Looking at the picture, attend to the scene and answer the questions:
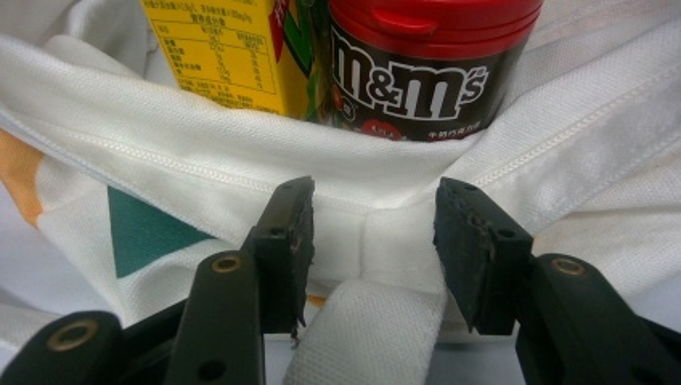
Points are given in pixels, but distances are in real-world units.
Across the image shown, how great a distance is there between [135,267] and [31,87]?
0.243 feet

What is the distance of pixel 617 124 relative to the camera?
113mm

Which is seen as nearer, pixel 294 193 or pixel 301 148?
pixel 294 193

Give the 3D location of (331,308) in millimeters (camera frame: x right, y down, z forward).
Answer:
(-2, 24, 73)

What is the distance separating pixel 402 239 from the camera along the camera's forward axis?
0.099 m

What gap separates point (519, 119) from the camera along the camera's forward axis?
0.118m

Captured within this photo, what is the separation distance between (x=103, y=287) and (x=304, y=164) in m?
0.074

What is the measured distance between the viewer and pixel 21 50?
0.377ft

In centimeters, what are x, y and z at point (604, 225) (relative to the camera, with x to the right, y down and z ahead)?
(9.1, 1.1, 11.8)

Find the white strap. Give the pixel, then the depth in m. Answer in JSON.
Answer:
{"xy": [365, 337], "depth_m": 0.067}

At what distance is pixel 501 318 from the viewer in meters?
0.072

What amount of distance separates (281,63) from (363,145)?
1.42 inches

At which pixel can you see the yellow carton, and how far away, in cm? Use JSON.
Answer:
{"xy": [217, 48], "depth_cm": 10.6}

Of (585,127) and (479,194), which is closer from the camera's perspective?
(479,194)

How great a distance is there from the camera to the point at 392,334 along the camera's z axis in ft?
0.224

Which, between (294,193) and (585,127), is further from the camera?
(585,127)

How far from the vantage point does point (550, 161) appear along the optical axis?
0.115 metres

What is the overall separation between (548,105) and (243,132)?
10.2 cm

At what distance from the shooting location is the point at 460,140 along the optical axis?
0.383 feet
